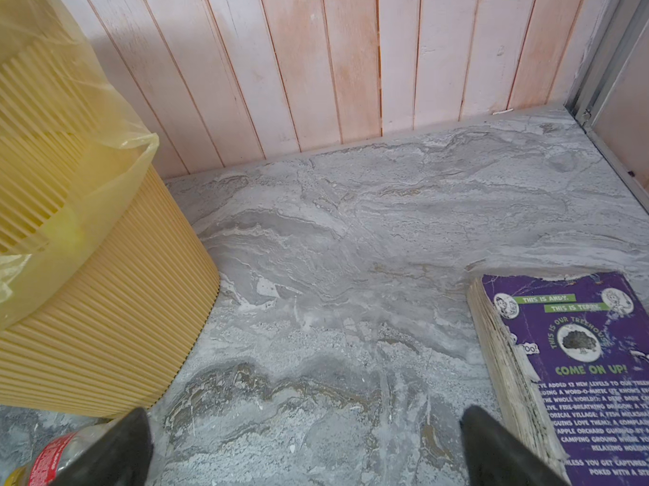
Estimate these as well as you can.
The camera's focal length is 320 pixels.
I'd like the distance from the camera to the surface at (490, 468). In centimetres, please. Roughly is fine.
Around 8 cm
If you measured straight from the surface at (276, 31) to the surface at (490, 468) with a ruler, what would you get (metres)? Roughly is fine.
Around 0.47 m
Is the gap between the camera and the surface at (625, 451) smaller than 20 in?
Yep
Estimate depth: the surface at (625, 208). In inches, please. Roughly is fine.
Around 14 in
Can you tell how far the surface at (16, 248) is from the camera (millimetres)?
Around 158 mm
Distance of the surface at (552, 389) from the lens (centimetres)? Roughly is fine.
Around 26 cm
